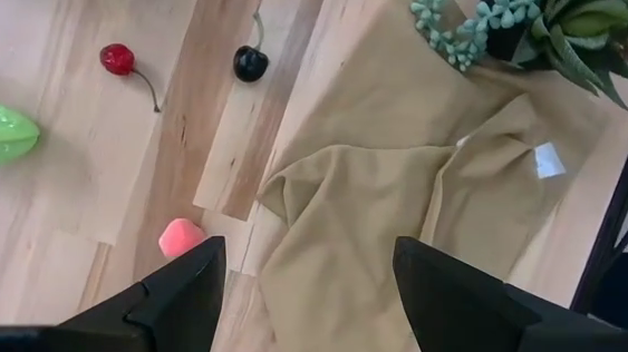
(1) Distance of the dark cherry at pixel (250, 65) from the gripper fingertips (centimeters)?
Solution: 18.9
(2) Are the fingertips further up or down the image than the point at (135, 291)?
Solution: up
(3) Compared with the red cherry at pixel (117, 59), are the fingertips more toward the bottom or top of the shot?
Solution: bottom
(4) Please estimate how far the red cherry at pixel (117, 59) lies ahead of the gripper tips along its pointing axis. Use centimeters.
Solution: 16.8
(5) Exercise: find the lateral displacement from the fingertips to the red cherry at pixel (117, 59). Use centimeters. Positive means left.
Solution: +12.6
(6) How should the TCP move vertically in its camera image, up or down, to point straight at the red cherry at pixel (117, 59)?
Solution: up
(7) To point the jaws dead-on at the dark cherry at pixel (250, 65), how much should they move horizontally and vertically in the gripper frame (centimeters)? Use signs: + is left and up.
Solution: +3.5, +5.3
